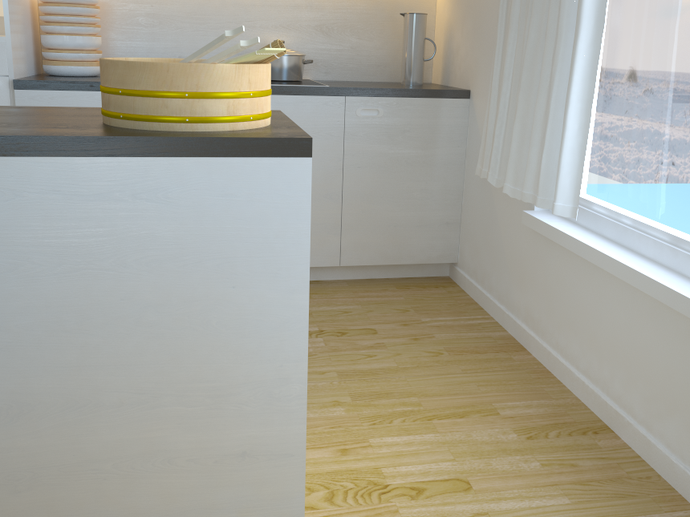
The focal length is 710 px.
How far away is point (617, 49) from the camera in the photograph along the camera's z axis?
7.51 feet

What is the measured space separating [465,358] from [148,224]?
1.61 meters

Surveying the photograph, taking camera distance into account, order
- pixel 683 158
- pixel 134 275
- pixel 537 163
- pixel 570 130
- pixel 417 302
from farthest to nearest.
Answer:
pixel 417 302 → pixel 537 163 → pixel 570 130 → pixel 683 158 → pixel 134 275

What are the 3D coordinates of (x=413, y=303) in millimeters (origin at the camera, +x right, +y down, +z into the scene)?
(314, 205, 3258)

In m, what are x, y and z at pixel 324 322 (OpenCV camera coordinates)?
(-0.09, 0.27, 3.00)

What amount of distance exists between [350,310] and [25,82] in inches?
65.7

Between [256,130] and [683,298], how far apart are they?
1.16 metres

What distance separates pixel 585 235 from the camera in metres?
2.37

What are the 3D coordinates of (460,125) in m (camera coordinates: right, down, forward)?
(0.55, -0.63, 3.34)

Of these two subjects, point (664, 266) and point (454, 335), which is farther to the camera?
point (454, 335)

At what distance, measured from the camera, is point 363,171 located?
3.32 metres

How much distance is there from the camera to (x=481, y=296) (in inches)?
127

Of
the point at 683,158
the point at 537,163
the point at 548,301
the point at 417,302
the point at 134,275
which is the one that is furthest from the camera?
the point at 417,302

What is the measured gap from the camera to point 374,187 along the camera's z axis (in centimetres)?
335

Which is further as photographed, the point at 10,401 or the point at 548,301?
the point at 548,301

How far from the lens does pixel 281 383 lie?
1560 millimetres

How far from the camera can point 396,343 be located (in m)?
2.82

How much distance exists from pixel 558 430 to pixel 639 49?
1.21 meters

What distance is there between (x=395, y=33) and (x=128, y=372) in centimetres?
277

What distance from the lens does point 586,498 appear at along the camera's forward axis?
1.89m

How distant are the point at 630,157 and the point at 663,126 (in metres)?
0.18

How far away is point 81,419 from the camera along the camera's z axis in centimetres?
150

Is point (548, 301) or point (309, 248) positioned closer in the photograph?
point (309, 248)
